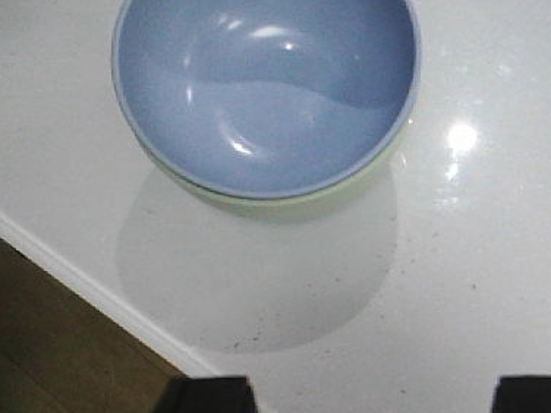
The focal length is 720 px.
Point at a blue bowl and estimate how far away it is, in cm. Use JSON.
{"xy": [265, 49], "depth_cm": 37.2}
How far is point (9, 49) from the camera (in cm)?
41.5
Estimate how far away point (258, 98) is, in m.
0.37
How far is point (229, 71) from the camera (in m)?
0.36
